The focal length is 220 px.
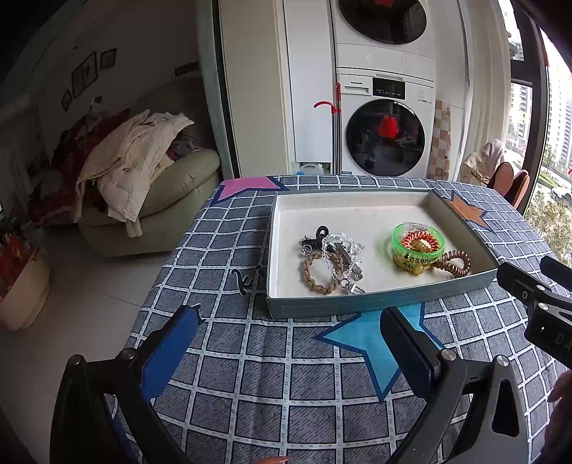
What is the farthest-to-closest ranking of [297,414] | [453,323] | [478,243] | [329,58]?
[329,58]
[478,243]
[453,323]
[297,414]

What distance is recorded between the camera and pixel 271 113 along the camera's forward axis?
880 millimetres

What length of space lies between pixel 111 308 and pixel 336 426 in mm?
1256

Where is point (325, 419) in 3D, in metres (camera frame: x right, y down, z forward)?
(0.029, 0.138, 0.132)

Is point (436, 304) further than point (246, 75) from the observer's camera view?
No

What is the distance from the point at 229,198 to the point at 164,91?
1442mm

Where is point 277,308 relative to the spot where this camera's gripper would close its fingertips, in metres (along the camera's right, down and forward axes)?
(-0.010, 0.025, 0.069)

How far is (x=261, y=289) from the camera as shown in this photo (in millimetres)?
243

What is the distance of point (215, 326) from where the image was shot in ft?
0.692

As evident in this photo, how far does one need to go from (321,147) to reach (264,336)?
1275mm

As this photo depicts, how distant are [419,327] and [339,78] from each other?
1244 mm

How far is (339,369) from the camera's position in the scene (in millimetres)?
166

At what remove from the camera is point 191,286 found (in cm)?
25.7

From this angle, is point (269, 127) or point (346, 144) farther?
point (346, 144)

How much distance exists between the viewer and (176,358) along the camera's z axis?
77mm

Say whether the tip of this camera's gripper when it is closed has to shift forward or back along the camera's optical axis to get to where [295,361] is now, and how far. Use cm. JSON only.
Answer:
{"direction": "forward", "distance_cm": 4.5}

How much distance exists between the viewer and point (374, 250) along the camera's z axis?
0.906ft

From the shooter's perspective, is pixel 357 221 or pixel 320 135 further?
pixel 320 135

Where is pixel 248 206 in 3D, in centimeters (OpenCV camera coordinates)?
(-7.3, -6.9, 39.8)

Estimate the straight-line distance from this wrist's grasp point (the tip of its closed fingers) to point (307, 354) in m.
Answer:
0.083

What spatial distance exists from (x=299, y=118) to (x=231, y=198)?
3.233 ft

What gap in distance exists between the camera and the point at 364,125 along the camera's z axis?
107.2 centimetres

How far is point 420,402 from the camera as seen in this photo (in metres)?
0.126

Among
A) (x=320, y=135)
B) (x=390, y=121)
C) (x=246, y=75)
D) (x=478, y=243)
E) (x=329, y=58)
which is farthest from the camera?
(x=320, y=135)

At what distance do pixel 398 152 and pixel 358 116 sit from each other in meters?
0.327

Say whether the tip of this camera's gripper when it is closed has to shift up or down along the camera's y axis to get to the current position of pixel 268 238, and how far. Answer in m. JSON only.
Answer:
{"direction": "up", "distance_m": 0.043}

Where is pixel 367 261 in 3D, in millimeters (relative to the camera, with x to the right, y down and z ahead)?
(98, 22, 261)
